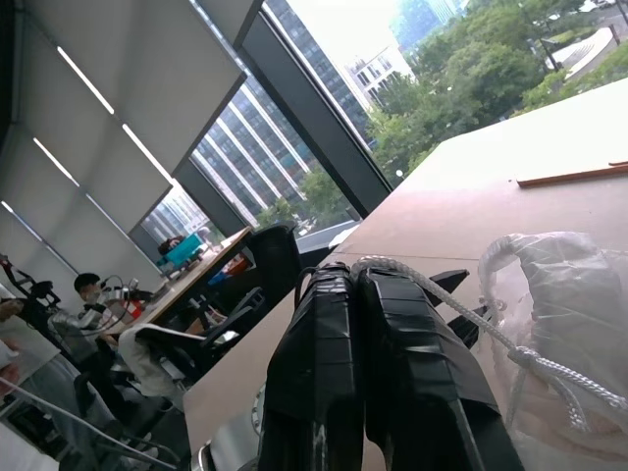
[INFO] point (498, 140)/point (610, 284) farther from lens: point (498, 140)
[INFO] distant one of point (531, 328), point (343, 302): point (531, 328)
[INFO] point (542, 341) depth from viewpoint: 0.24 meters
